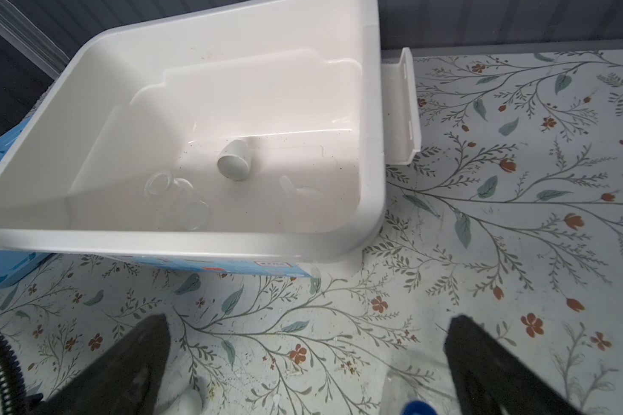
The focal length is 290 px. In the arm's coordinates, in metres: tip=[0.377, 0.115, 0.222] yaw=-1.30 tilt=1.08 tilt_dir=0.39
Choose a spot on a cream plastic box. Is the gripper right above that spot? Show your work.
Cream plastic box: pixel (179, 237)
Where the gripper would land: (355, 360)
Gap right in the image ~ -0.084 m
Gap up in the image ~ 0.053 m
Image right, in the arm's axes = (cos(yaw), sin(yaw)) = (cos(-1.30), sin(-1.30)) = (0.267, -0.964)
Image up, in the arm's axes = (-sin(yaw), cos(yaw)) = (0.964, 0.267)
Move = gap right * image right + gap up * image up = -0.084 * (0.267, -0.964) + 0.053 * (0.964, 0.267) = (0.029, 0.095) m
New position = tip + move = (0.377, 0.115) + (0.029, 0.095) = (0.406, 0.210) m
Distance to move = sqrt(0.029**2 + 0.095**2) = 0.099 m
Lined up (within 0.02 m)? 0.099 >= 0.02, so no
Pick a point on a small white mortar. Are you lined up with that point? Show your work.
Small white mortar: pixel (234, 160)
Where the gripper would land: (355, 360)
Gap right in the image ~ -0.147 m
Gap up in the image ~ 0.229 m
Image right, in the arm's axes = (cos(yaw), sin(yaw)) = (cos(-1.30), sin(-1.30)) = (0.267, -0.964)
Image up, in the arm's axes = (-sin(yaw), cos(yaw)) = (0.964, 0.267)
Move = gap right * image right + gap up * image up = -0.147 * (0.267, -0.964) + 0.229 * (0.964, 0.267) = (0.182, 0.203) m
New position = tip + move = (0.377, 0.115) + (0.182, 0.203) = (0.559, 0.318) m
Distance to move = sqrt(0.182**2 + 0.203**2) = 0.273 m
Lined up (within 0.02 m)? 0.273 >= 0.02, so no
